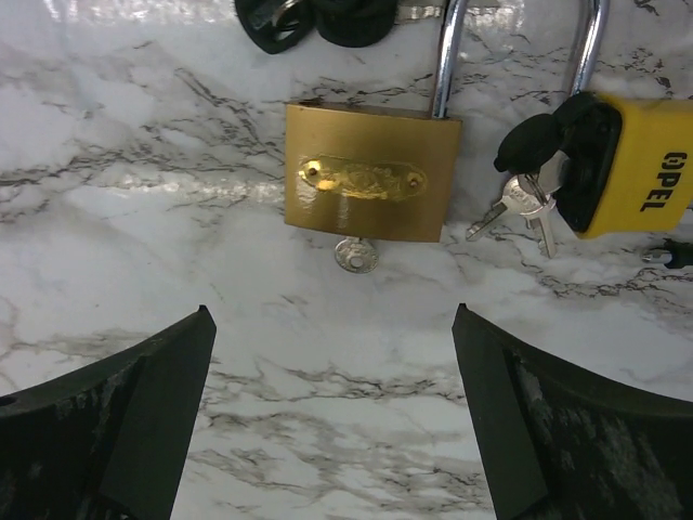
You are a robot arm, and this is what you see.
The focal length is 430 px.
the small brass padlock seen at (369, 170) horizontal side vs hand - Right.
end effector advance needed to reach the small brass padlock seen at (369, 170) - 5.1 centimeters.
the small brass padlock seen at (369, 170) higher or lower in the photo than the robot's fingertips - Higher.
